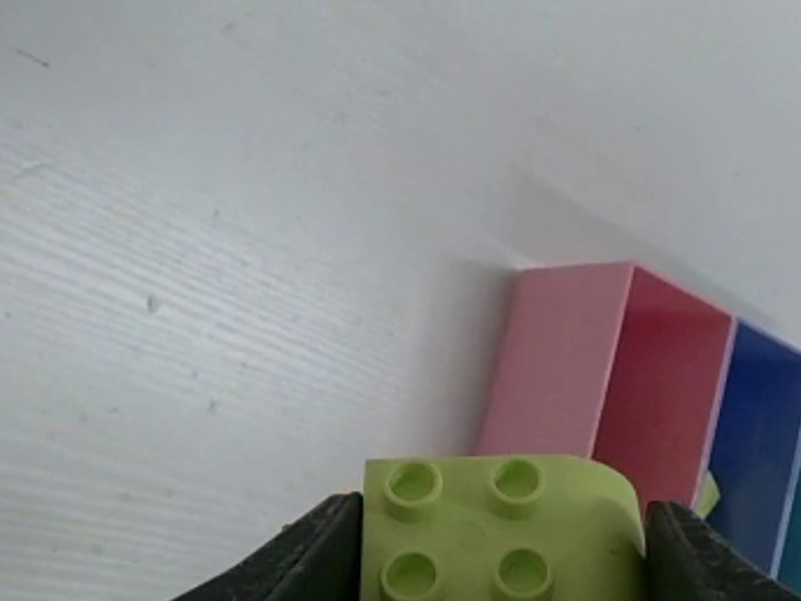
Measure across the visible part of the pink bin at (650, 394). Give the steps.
True size ≈ 10.0 cm
Edge pixels: (502, 351), (719, 403)
Size in the image = √((719 − 502)² + (403 − 351)²) = 223 px
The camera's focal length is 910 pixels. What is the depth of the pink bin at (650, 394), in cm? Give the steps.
Depth = focal length × true size / size in the image = 910 × 10.0 / 223 = 40.8 cm
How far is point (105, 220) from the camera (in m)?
0.299
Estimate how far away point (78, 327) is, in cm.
29.6
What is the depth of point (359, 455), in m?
0.371
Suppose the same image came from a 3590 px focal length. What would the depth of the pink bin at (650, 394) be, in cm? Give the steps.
Depth = focal length × true size / size in the image = 3590 × 10.0 / 223 = 161.0 cm
